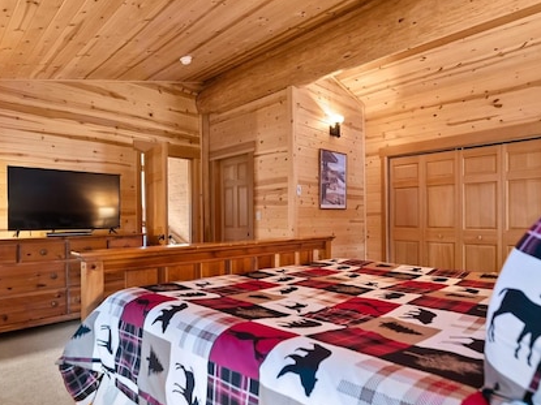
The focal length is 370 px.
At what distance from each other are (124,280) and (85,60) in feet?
8.33

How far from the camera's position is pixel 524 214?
4188 mm

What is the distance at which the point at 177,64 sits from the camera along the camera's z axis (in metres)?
4.13

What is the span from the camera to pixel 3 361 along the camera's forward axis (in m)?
2.86

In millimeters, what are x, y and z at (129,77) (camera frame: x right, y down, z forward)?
(-1688, -1492, 4422)

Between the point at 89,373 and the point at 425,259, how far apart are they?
4.28 m

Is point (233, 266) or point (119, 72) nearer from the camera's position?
point (233, 266)

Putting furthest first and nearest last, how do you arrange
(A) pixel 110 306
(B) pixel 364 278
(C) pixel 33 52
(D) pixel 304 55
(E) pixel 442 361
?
(D) pixel 304 55, (C) pixel 33 52, (B) pixel 364 278, (A) pixel 110 306, (E) pixel 442 361

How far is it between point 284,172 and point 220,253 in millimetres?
2062

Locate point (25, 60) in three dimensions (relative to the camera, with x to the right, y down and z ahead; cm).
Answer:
(-216, -125, 322)

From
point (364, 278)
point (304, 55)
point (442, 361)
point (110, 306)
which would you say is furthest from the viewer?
point (304, 55)

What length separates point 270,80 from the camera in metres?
4.17

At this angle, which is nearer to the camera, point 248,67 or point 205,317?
point 205,317

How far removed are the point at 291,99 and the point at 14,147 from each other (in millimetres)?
3011

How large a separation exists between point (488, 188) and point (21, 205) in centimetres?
506

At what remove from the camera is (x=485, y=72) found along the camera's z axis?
13.7 feet

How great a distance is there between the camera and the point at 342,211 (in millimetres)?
4826

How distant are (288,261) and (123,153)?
286 cm

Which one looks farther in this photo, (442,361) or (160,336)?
(160,336)

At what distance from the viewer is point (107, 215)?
4.27 metres

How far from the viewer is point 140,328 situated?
1.46 meters

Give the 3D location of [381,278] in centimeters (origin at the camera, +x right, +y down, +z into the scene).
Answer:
(65, 45, 224)

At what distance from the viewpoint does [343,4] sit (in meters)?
3.21
